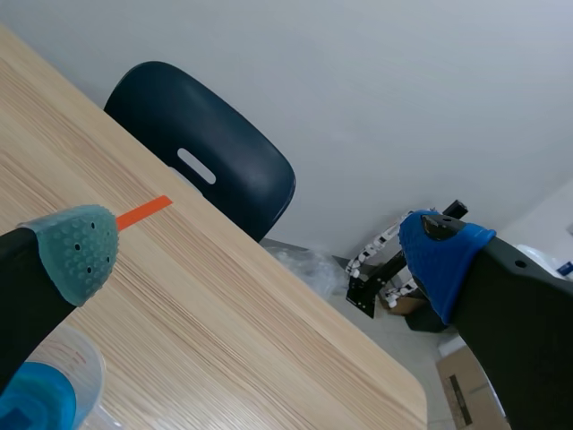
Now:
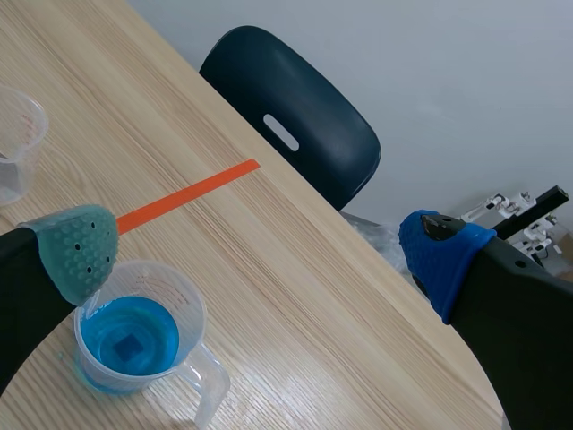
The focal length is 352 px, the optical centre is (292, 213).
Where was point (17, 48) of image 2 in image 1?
out of view
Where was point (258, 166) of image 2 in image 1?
[170, 202]
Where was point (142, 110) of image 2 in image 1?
[34, 150]
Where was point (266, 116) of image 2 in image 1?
[180, 151]
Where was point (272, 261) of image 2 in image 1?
[188, 300]
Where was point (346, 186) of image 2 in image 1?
[265, 216]
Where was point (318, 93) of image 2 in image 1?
[231, 126]
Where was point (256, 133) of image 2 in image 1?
[167, 169]
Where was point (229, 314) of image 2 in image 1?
[141, 365]
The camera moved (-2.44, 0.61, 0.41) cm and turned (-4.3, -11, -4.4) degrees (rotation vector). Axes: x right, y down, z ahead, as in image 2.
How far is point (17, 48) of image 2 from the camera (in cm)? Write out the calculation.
In image 1: out of view, so can't triangulate
Estimated depth ≈ 45.7 cm
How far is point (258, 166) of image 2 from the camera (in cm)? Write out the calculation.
In image 1: (170, 202)
Lens distortion: small
Corrected for the turn = (170, 202) rotated by (4.3, 11, 4.4) degrees = (243, 170)
Disparity in x = 243 − 258 = -15 px
Pixels from centre = 243 − 292 = -49 px
Depth = (focal length × move right − pixels from centre × move ahead) ÷ disparity = (352 × (-2.44) − (-49) × 0.41) ÷ (-15) = (-858.88 − (-20.09)) ÷ (-15) = -838.79 ÷ (-15) = 55.9 cm
